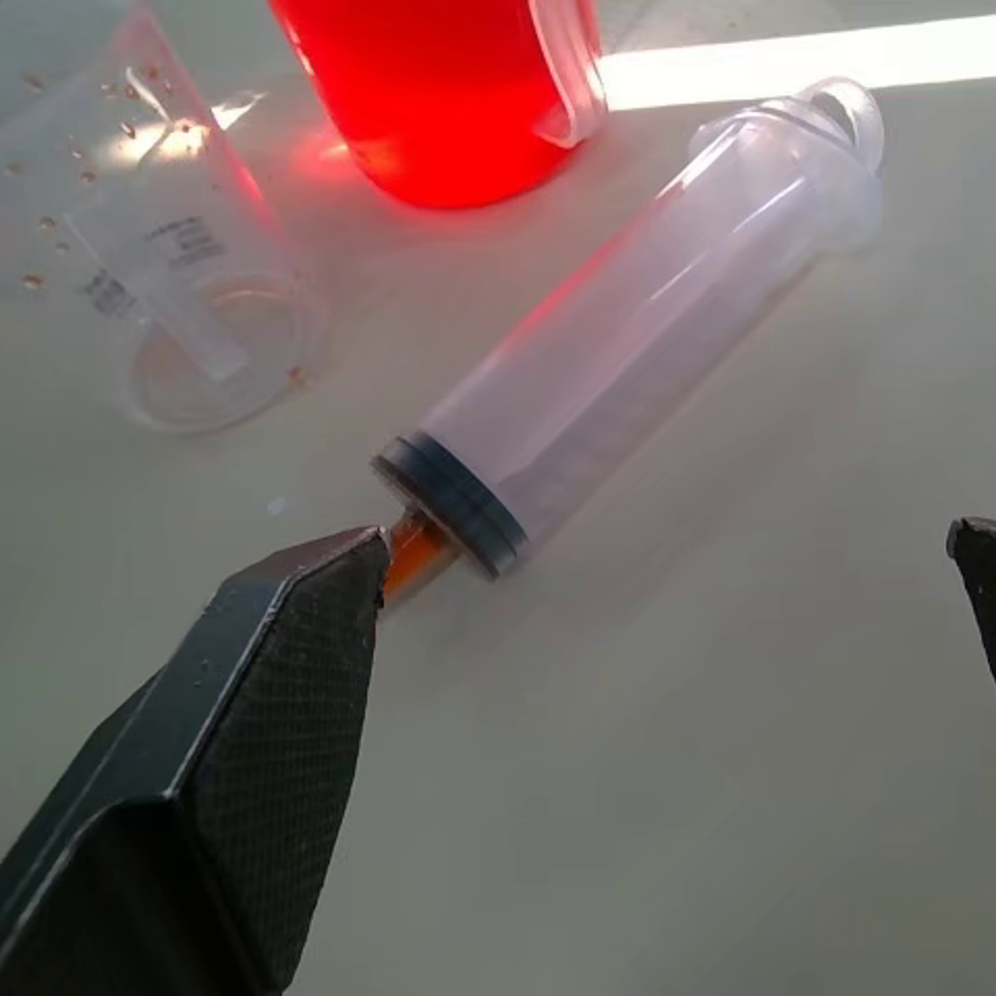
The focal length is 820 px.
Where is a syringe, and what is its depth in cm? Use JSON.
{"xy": [499, 465], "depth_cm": 16.8}
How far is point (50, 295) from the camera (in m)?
0.186
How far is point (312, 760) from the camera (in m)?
0.073
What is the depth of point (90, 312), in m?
0.200
